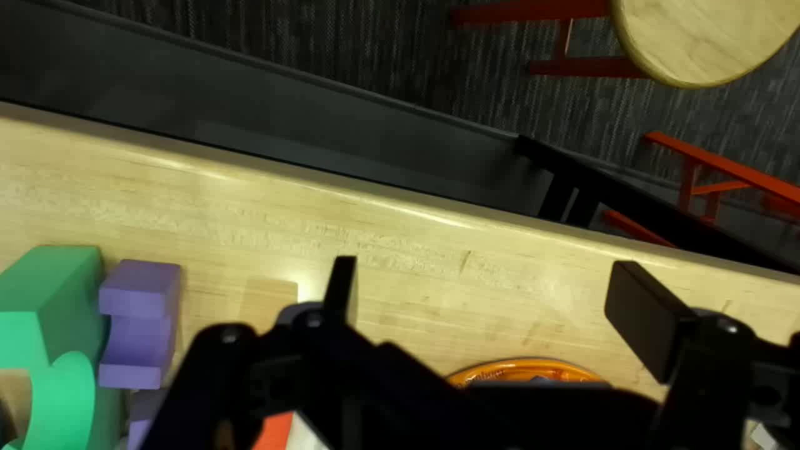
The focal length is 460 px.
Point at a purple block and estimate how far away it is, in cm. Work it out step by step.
Pixel: (140, 289)
Edges: (129, 388), (142, 261)
Size in pixels = √((142 - 129)² + (388 - 261)²) = 128 px
Physical size ≈ 8.4 cm
Depth = focal length × physical size / size in pixels = 460 × 8.4 / 128 = 30.2 cm
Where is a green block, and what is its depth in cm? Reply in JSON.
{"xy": [54, 327], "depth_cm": 25.4}
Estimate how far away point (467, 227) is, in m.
0.350
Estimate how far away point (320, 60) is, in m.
1.187
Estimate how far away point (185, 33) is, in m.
1.111
